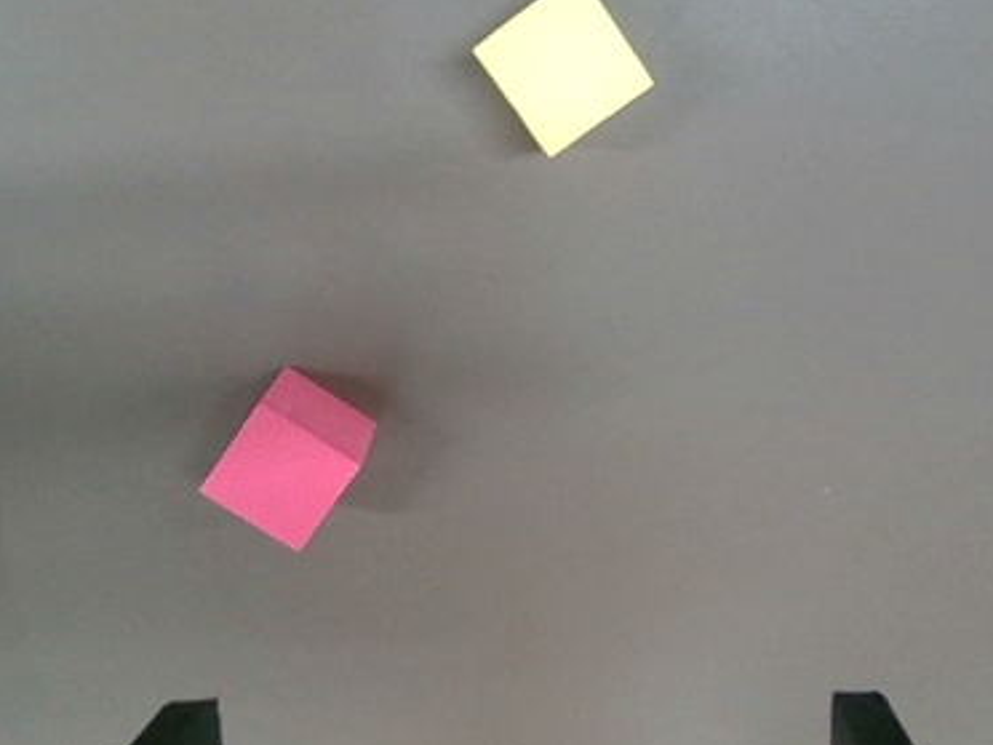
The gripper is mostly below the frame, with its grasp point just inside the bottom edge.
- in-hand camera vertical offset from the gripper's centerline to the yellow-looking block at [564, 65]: Up: 14.8 centimeters.
